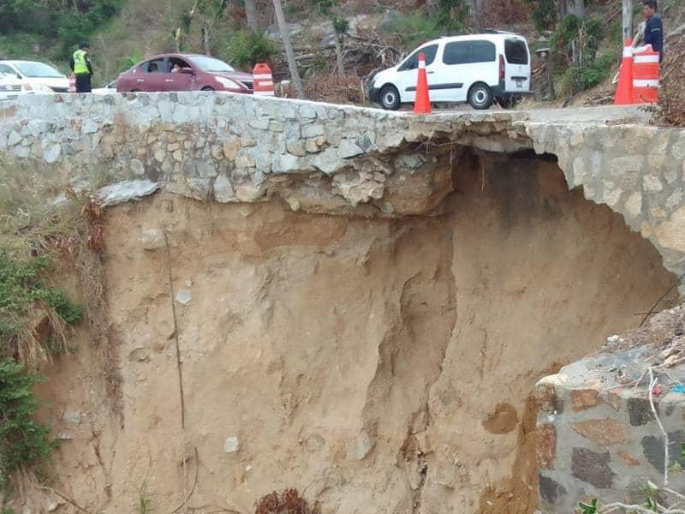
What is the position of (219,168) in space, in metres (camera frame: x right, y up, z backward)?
(-1.31, 0.94, -7.75)

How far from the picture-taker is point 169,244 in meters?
8.09

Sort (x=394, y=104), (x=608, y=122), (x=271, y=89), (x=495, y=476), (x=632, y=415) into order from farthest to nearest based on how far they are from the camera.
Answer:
(x=394, y=104)
(x=271, y=89)
(x=495, y=476)
(x=608, y=122)
(x=632, y=415)

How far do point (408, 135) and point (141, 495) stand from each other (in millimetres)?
4781

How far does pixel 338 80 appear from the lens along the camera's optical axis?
15.0 metres

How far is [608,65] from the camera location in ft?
40.2

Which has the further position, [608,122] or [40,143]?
[40,143]

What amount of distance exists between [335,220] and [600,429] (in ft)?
15.6

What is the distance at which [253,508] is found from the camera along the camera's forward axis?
7.82 metres

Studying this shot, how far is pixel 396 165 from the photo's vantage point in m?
7.14

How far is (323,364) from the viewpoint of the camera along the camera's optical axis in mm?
7991

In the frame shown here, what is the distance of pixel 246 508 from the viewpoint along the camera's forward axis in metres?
7.83

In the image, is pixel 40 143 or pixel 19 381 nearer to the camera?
pixel 19 381

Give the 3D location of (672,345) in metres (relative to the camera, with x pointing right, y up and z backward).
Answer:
(1.64, -0.44, -3.59)

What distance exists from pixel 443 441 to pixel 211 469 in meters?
2.54

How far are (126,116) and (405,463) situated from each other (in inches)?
195

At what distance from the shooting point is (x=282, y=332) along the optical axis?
7.97 metres

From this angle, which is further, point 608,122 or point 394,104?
point 394,104

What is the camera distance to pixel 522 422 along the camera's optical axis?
7237 mm

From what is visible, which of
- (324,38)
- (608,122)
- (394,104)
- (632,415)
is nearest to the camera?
(632,415)

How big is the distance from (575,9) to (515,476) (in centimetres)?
1071

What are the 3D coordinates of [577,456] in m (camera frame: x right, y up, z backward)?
(1.12, -0.95, -3.46)

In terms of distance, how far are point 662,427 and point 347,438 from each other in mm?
5006
